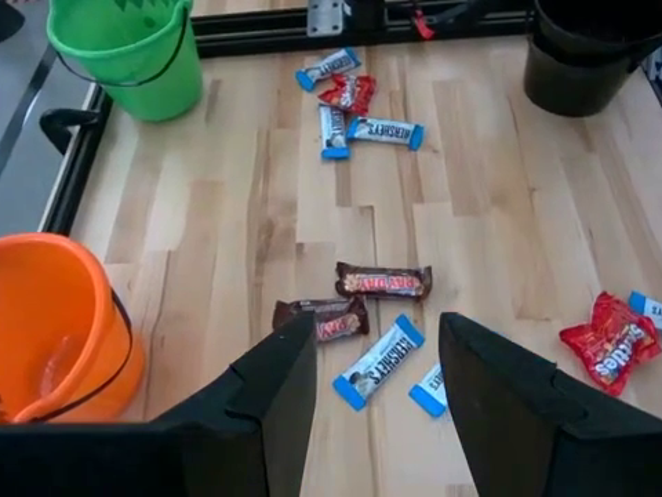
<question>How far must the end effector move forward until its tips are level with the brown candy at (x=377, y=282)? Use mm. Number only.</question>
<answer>309</answer>
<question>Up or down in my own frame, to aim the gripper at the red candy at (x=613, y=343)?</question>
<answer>down</answer>
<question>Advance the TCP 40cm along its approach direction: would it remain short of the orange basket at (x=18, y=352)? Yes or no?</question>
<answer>No.</answer>
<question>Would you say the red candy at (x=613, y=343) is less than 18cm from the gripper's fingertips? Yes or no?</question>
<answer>No.</answer>
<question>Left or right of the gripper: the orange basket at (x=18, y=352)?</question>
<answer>left</answer>
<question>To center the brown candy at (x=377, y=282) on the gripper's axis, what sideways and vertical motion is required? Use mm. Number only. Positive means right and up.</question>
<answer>26, -123</answer>
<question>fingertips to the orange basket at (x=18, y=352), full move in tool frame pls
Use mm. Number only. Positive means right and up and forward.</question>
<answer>-311, -174, 260</answer>
